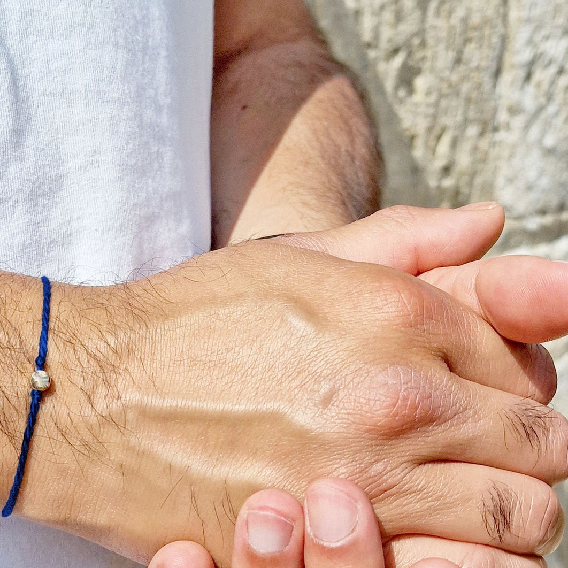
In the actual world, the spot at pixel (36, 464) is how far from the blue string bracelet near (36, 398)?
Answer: approx 1.7cm
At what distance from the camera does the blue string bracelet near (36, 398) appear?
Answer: It's roughly 29.6cm from the lens.
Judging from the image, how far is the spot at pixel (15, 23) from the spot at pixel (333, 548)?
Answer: About 17.0cm, straight-line.
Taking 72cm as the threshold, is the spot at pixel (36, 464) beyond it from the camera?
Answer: No.
